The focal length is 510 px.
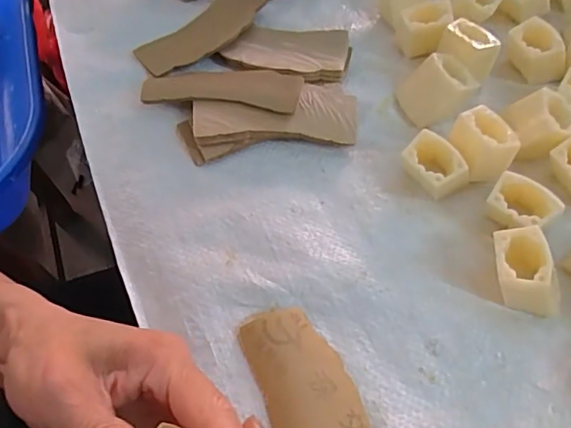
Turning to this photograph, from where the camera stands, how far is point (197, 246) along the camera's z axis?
31.2 cm

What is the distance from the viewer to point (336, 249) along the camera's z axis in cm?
31.3

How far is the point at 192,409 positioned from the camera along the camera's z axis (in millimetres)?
183

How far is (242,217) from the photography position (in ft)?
1.053

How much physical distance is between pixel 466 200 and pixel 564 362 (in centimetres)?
10.6

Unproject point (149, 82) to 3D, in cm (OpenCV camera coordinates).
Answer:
(-10.2, -9.8, 36.5)

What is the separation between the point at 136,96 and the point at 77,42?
0.277ft

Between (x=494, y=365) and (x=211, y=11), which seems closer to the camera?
(x=494, y=365)

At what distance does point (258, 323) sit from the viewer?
28.1 cm

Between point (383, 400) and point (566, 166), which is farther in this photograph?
point (566, 166)

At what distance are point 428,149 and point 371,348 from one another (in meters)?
0.124

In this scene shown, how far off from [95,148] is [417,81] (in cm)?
23.6

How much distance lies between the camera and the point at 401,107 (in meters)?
0.380

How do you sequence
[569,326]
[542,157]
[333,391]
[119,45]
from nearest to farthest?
[333,391] → [569,326] → [542,157] → [119,45]

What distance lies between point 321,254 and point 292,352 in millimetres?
64

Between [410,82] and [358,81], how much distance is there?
0.038m

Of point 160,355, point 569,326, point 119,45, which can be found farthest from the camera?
point 119,45

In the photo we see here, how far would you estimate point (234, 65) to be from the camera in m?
0.386

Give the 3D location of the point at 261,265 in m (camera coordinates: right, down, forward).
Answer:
(-0.016, 0.030, 0.305)

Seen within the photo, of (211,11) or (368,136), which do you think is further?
(211,11)

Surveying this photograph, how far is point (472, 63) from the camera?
1.204ft

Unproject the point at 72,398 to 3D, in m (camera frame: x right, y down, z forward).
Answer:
(-0.079, 0.067, 0.182)

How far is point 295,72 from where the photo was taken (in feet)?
1.235
